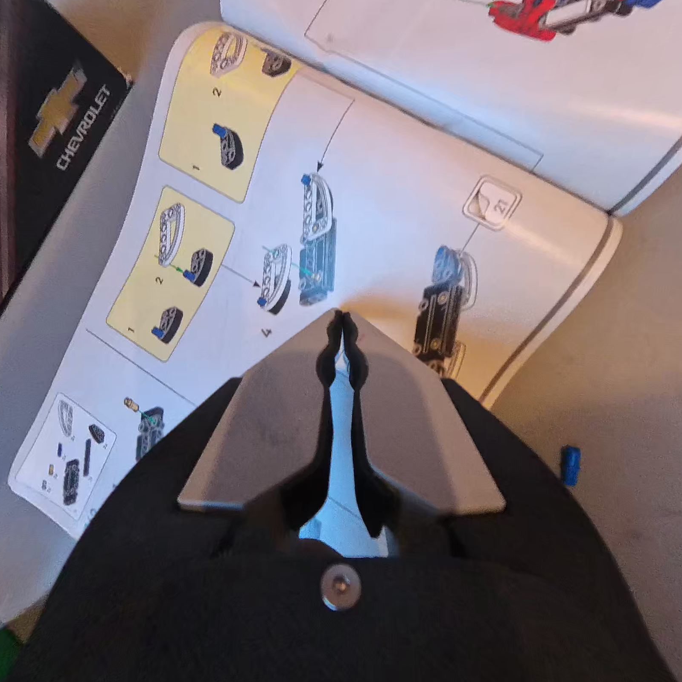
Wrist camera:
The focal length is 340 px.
The open instruction booklet at (378, 203) — depth?
A) 4 inches
B) 5 inches
Answer: B
Let me know the depth of the blue pin at (571, 465).
A) 10 inches
B) 5 inches
Answer: B
How far is the spot at pixel (239, 307) from me, looking through this camera? Round it.
Answer: 6 inches
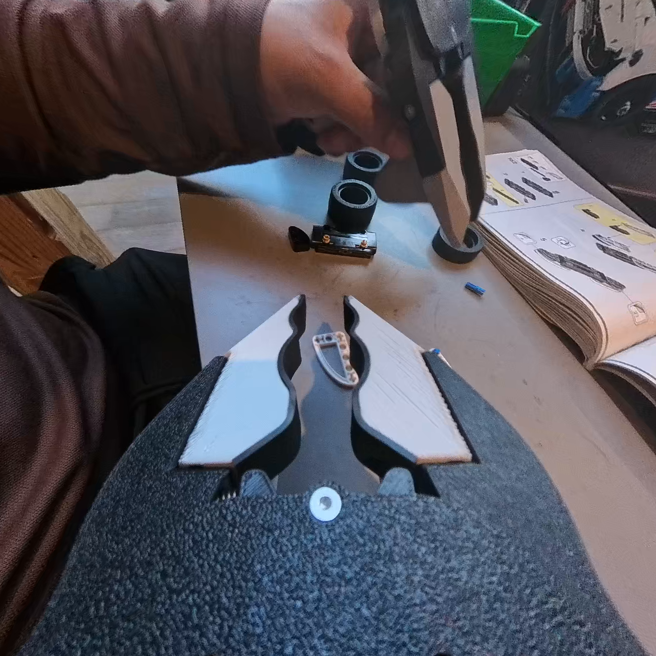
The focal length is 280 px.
The black beam assembly at (342, 243) — depth?
A) 39 inches
B) 19 inches
C) 9 inches
Answer: C
Let me know the depth of the spot at pixel (150, 222).
A) 21 inches
B) 44 inches
C) 91 inches
Answer: B
How far is the white panel at (337, 358) from me, looking through this camera?
A) 7 inches
B) 2 inches
C) 5 inches
D) 3 inches
Answer: A
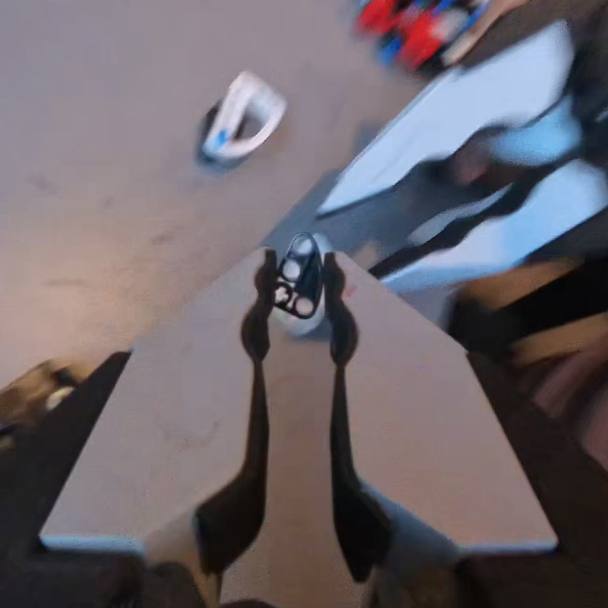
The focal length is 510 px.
The spot at pixel (283, 404) — depth?
A) 4 inches
B) 8 inches
Answer: B
Let me know the depth of the spot at pixel (298, 152).
A) 9 inches
B) 6 inches
C) 14 inches
Answer: A
How far is the spot at pixel (354, 75) from me, looking through this camera?
A) 11 inches
B) 7 inches
Answer: A
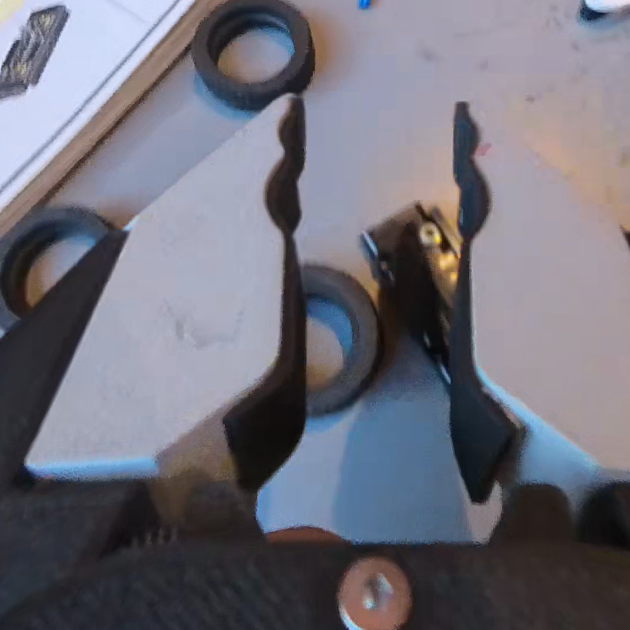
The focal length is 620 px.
The black tyre at (353, 340) — depth?
A) 15 inches
B) 7 inches
C) 21 inches
D) 10 inches
Answer: B
Let me know the depth of the spot at pixel (227, 340).
A) 2 inches
B) 1 inch
C) 5 inches
D) 3 inches
Answer: D
How far is the spot at pixel (578, 86) from me, looking through this camera?
A) 14 inches
B) 8 inches
C) 3 inches
D) 5 inches
Answer: B
